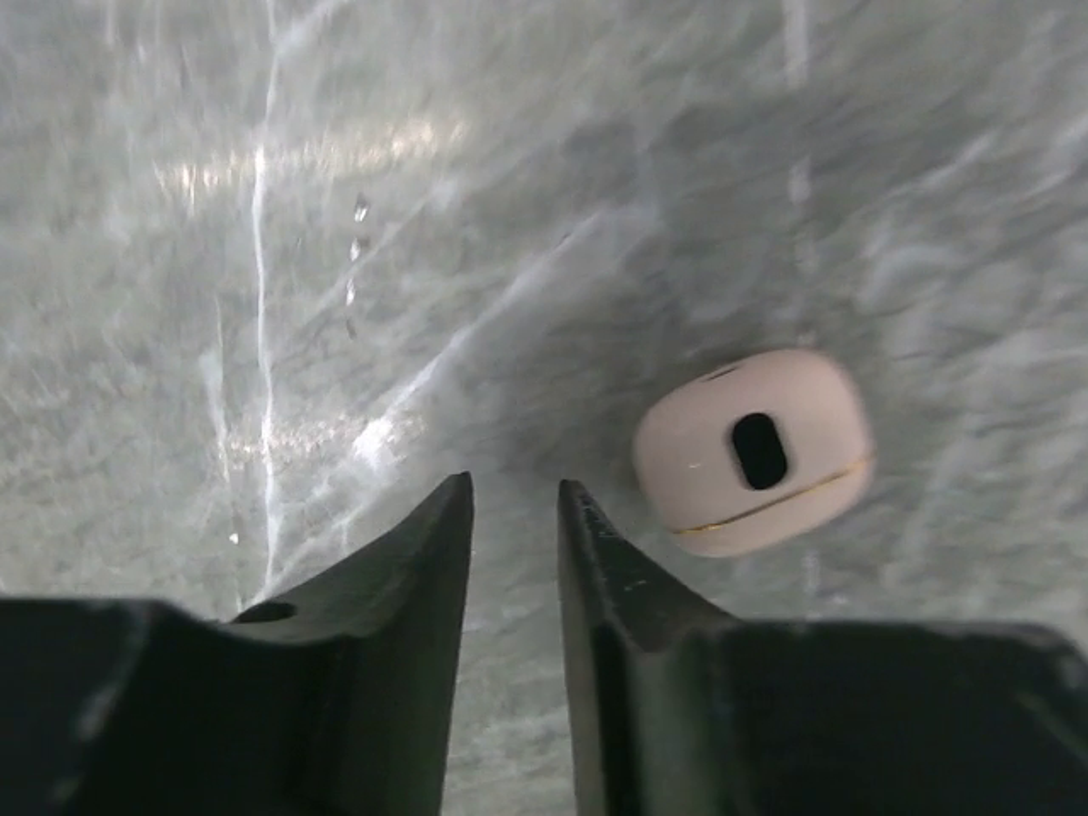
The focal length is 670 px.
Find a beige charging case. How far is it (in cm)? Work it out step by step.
Pixel: (753, 454)
Endpoints: (646, 495), (862, 412)
Apparent span = sqrt((862 - 646)**2 + (495 - 412)**2) = 231 px
Real span ~ 5.3 cm
Depth = focal length * real span / apparent span = 670 * 5.3 / 231 = 15.4 cm
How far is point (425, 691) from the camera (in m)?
0.10
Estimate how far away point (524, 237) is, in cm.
15.6
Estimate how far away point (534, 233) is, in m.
0.16
